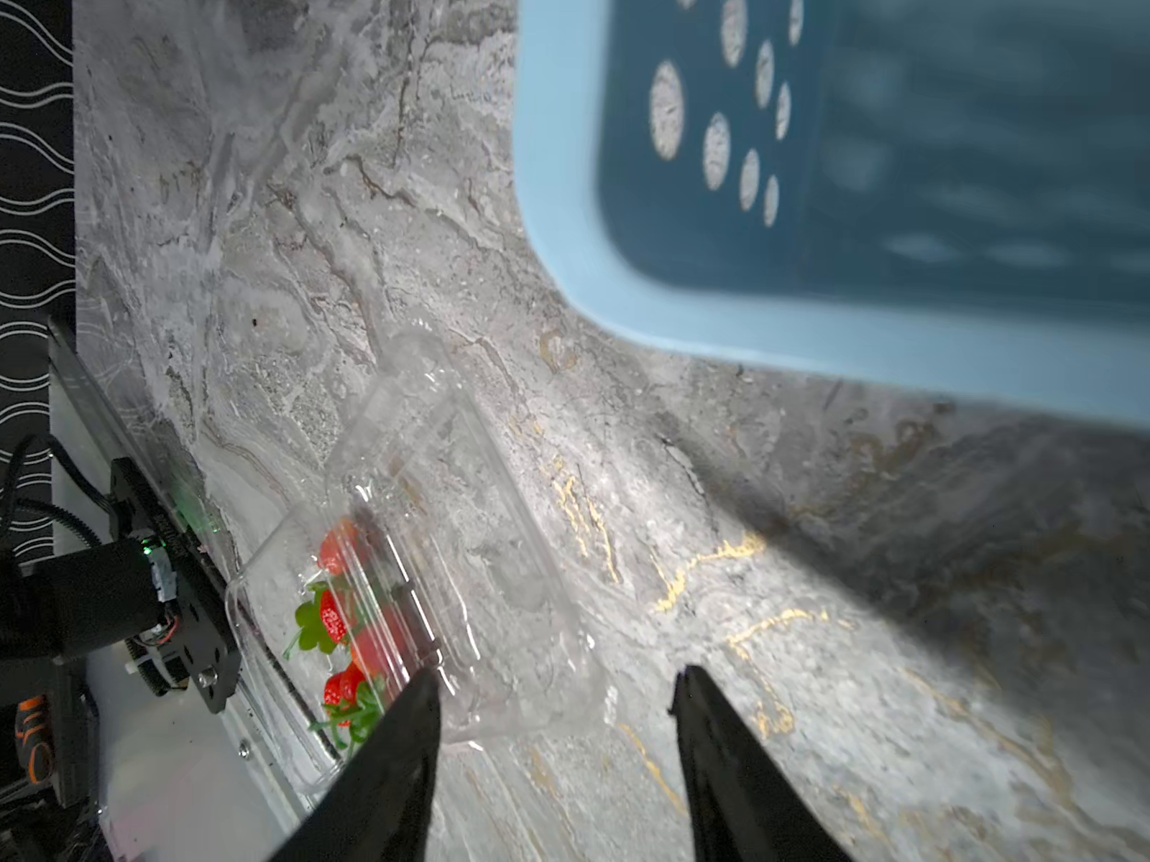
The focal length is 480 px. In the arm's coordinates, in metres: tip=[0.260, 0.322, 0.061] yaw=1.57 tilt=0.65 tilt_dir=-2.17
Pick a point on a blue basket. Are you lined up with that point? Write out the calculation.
Blue basket: at (1010, 231)
Where the gripper would land if lowered straight down: (667, 592)
Error right in the picture ≈ 0.067 m
Error up in the picture ≈ 0.085 m
Picture right, in the arm's axes = (cos(yaw), sin(yaw)) = (cos(1.57), sin(1.57)) = (0.001, 1.000)
Picture up, in the arm's axes = (-sin(yaw), cos(yaw)) = (-1.000, 0.001)
Move = error right × picture right + error up × picture up = 0.067 × (0.001, 1.000) + 0.085 × (-1.000, 0.001) = (-0.085, 0.067) m
Target = tip + move = (0.260, 0.322) + (-0.085, 0.067) = (0.175, 0.389) m
Distance to move = √((-0.085)² + 0.067²) = 0.108 m
Lined up (within 0.02 m)? 0.108 ≥ 0.02, so no
